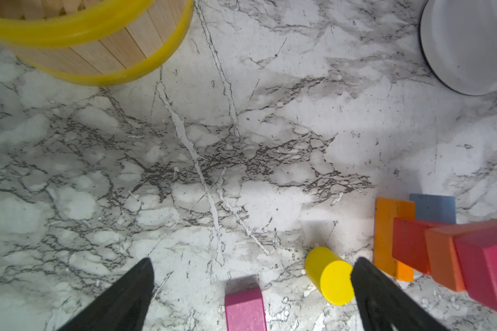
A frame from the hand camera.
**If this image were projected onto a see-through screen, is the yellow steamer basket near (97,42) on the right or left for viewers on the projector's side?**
left

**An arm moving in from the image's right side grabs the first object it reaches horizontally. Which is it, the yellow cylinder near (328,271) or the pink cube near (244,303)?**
the yellow cylinder

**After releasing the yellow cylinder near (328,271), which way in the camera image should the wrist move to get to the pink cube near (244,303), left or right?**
left

